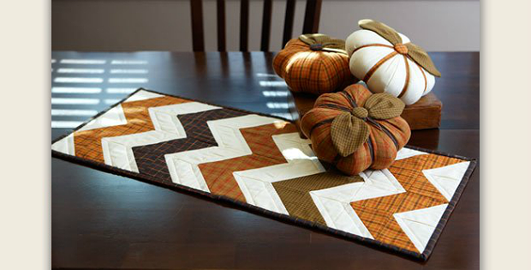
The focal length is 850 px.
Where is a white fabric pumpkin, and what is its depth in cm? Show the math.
Location: (387, 66)
Endpoints: (347, 38), (427, 93)
Size in pixels = sqrt((427 - 347)**2 + (93 - 38)**2) = 97 px
Actual size ~ 16.8 cm
Distance = focal length * actual size / size in pixels = 850 * 16.8 / 97 = 147.2 cm
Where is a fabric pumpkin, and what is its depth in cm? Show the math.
Location: (356, 129)
Endpoints: (301, 125), (410, 133)
Size in pixels = sqrt((410 - 301)**2 + (133 - 125)**2) = 109 px
Actual size ~ 17.6 cm
Distance = focal length * actual size / size in pixels = 850 * 17.6 / 109 = 137.2 cm
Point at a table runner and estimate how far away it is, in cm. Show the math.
Location: (271, 171)
Endpoints: (62, 136), (452, 208)
Size in pixels = sqrt((452 - 62)**2 + (208 - 136)**2) = 397 px
Actual size ~ 65.3 cm
Distance = focal length * actual size / size in pixels = 850 * 65.3 / 397 = 139.8 cm
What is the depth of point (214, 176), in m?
1.375
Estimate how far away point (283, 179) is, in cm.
136.4
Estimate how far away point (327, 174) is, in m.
1.374
